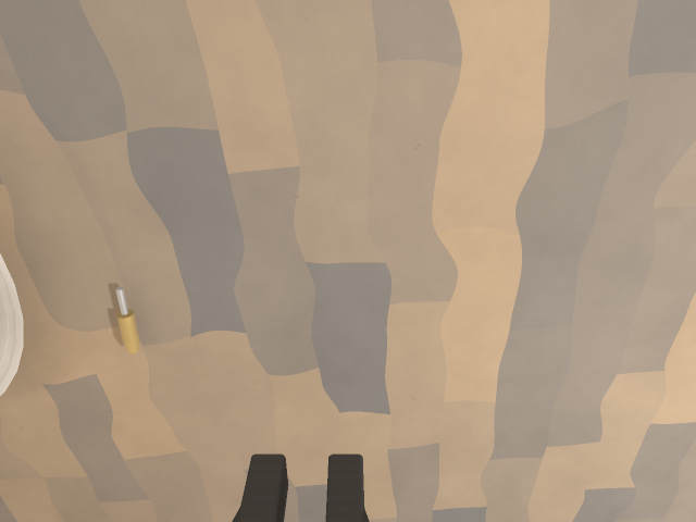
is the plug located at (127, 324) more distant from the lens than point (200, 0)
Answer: yes
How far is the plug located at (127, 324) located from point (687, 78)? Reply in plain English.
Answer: The estimated distance from point (687, 78) to the plug located at (127, 324) is 319 millimetres.
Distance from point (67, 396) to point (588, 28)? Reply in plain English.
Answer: The real-world distance between point (588, 28) and point (67, 396) is approximately 371 millimetres.
